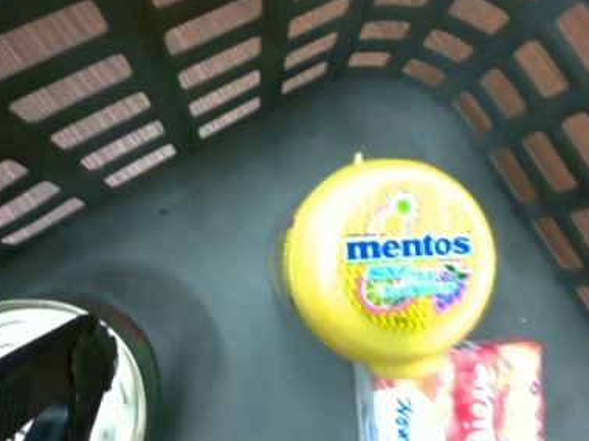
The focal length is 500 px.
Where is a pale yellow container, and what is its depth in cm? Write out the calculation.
Position in the image: (389, 248)
Endpoints: (313, 191), (468, 333)
Span in the image = √((468 − 313)² + (333 − 191)²) = 210 px
True span ≈ 5.4 cm
Depth = focal length × true span ÷ span in the image = 500 × 5.4 ÷ 210 = 12.9 cm
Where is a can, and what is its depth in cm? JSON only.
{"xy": [0, 325], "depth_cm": 16.1}
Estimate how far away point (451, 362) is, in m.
0.191
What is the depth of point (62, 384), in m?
0.081
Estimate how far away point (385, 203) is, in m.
0.130
